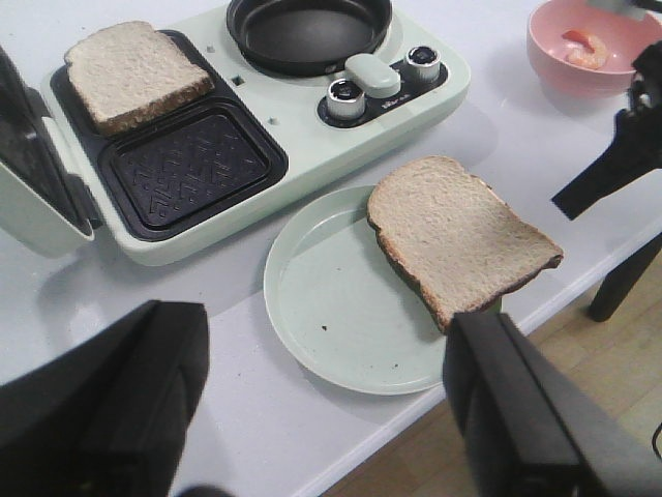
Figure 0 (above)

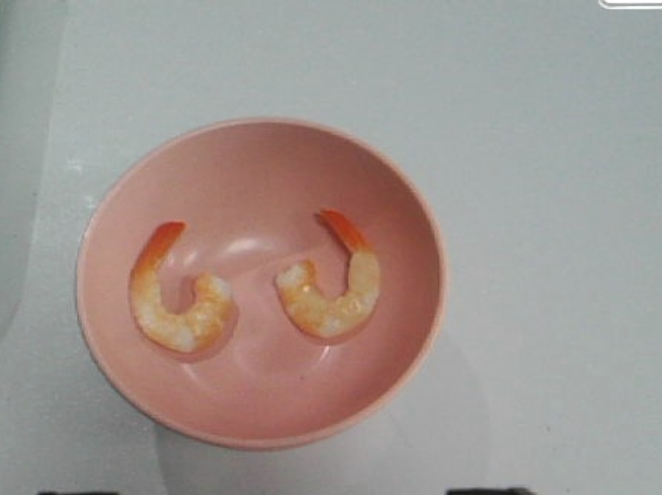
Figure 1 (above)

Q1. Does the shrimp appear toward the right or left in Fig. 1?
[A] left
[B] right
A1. [A]

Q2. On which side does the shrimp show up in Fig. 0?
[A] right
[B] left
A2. [A]

